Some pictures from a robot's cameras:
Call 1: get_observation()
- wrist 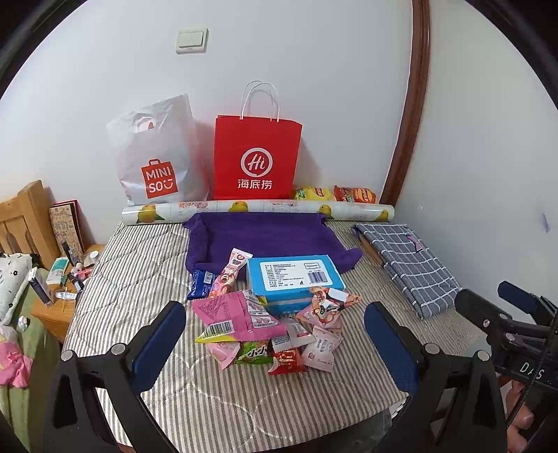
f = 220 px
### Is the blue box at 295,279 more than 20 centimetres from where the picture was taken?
yep

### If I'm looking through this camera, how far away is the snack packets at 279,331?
approx. 23.4 centimetres

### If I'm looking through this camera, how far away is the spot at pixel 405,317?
approx. 36.2 centimetres

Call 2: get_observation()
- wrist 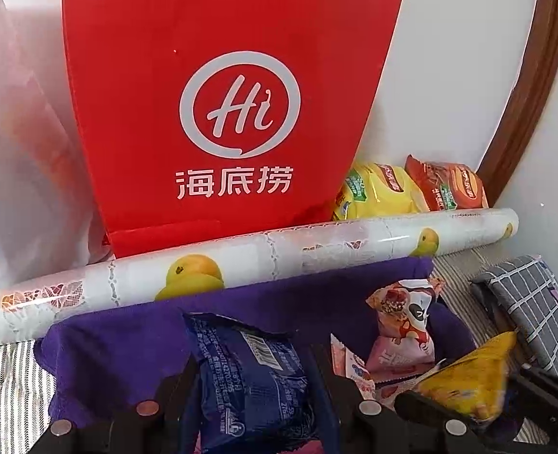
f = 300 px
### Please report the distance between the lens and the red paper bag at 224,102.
approx. 18.6 centimetres

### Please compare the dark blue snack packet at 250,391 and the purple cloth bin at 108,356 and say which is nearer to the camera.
the dark blue snack packet

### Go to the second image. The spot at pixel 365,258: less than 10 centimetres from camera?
nope

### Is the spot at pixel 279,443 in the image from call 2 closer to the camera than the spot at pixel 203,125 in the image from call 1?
yep

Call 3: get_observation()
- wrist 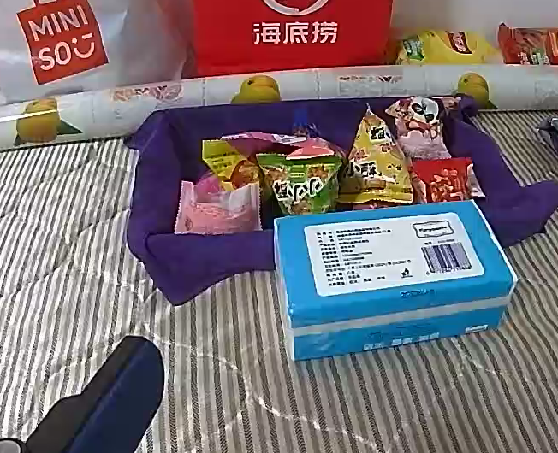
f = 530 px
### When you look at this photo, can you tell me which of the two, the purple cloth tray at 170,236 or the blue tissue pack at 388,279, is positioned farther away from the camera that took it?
the purple cloth tray

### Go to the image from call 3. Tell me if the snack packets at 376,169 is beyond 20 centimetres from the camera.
yep

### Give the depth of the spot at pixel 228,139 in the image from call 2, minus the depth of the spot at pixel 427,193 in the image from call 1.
-43.2 centimetres

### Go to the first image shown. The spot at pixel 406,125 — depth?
approx. 62.7 centimetres

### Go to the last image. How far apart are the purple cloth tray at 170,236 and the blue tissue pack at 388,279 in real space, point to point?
approx. 16.8 centimetres

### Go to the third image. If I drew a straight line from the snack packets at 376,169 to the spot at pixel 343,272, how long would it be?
approx. 13.5 centimetres

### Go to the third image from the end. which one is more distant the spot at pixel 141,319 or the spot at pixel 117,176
the spot at pixel 117,176

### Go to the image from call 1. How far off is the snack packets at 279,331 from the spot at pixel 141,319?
approx. 24.0 centimetres

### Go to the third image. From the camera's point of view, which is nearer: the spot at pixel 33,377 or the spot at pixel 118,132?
the spot at pixel 33,377

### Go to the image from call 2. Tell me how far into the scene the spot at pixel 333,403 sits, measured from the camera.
approx. 7.5 centimetres

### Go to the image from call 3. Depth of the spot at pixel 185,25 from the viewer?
approx. 61.1 centimetres

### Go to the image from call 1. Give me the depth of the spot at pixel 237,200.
approx. 55.6 centimetres

